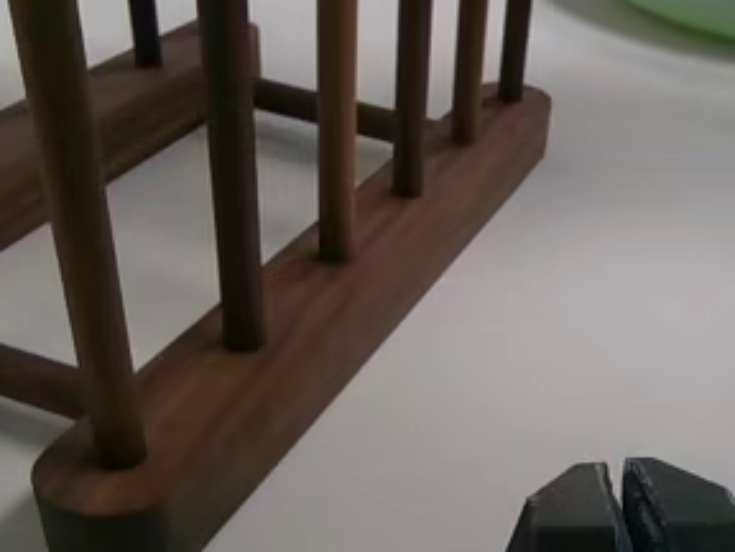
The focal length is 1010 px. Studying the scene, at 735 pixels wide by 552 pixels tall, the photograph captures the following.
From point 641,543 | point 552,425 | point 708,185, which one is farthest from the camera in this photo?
point 708,185

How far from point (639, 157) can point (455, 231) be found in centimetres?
9.4

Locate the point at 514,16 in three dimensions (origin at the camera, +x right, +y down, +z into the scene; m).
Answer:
(0.042, -0.073, 0.294)

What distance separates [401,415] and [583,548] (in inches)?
5.20

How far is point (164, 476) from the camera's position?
0.524 ft

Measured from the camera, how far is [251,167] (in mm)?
171

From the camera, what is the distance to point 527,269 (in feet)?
0.843

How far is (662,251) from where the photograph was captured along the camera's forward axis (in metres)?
0.268

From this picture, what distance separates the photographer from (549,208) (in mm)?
287

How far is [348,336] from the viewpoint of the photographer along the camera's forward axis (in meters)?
0.207

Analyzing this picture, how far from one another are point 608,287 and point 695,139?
10.7 centimetres

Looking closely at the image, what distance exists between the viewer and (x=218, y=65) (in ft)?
0.526

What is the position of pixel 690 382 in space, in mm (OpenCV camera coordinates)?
(72, 23, 217)

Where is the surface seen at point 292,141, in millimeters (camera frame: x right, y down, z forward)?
(-21, -39, 314)

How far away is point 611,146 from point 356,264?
13.8 cm

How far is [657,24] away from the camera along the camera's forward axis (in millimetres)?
438

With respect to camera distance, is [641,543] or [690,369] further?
[690,369]

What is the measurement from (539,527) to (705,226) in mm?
223

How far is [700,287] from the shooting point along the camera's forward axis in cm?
25.3

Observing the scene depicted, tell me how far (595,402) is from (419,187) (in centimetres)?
6.9

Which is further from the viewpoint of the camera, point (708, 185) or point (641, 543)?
point (708, 185)

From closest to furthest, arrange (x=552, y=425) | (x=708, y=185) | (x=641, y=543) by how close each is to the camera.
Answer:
(x=641, y=543)
(x=552, y=425)
(x=708, y=185)
